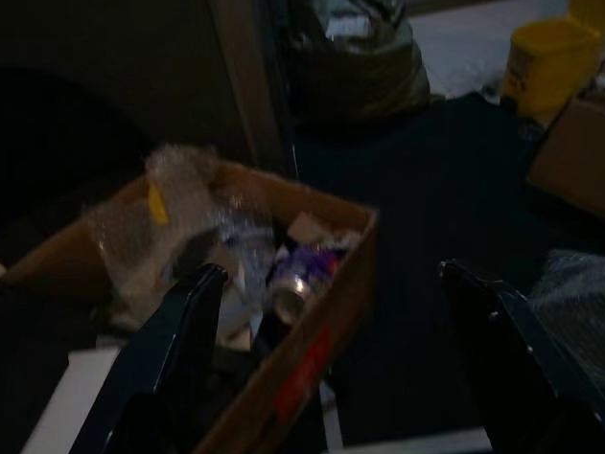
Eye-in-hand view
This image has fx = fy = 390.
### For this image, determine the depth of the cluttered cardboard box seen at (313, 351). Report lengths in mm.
400 mm

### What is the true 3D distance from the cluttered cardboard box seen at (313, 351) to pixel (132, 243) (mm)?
261 mm

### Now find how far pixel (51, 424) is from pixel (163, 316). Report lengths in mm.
287 mm

